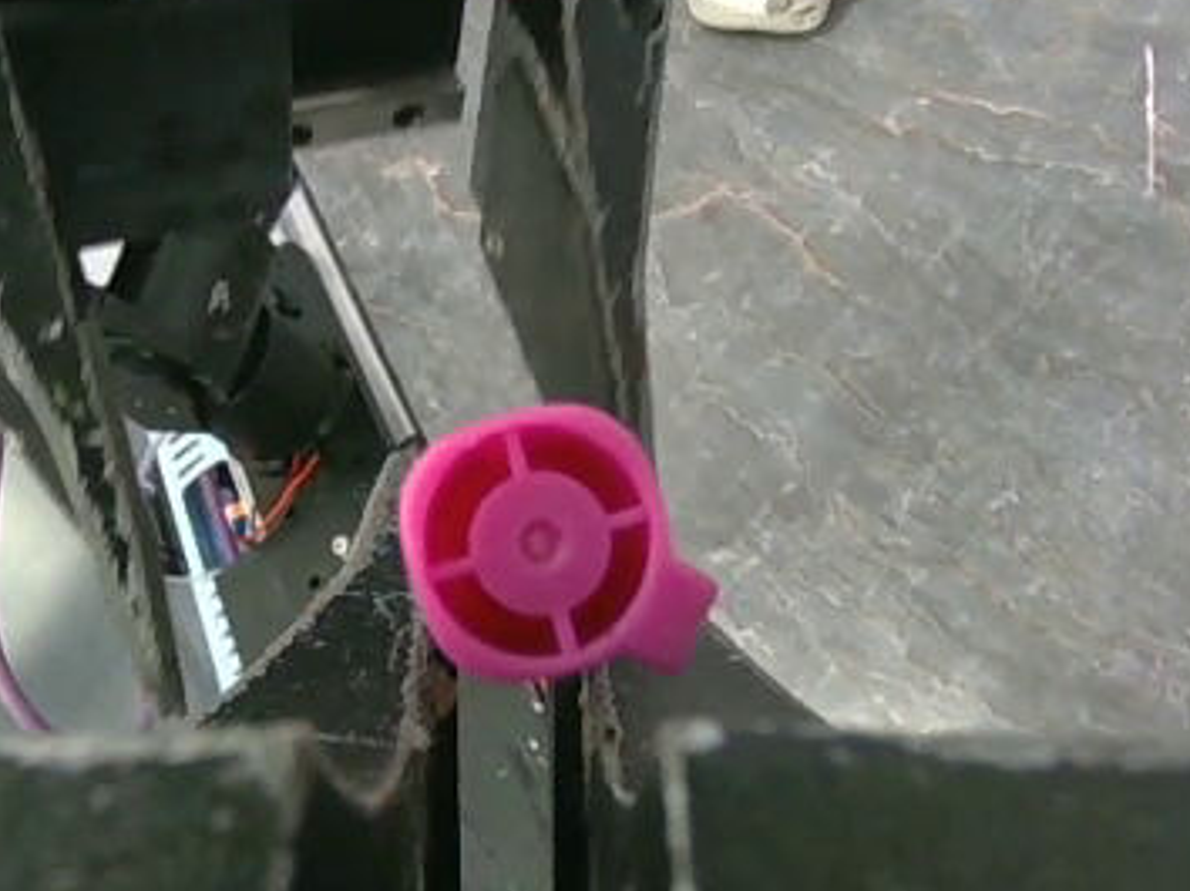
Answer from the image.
Set the gripper width for the pink-capped marker: how wide is it? Roughly is fine.
Answer: 18 millimetres.
Checking: how far is the pink-capped marker from my camera right now? Roughly is fine.
Answer: 91 millimetres.
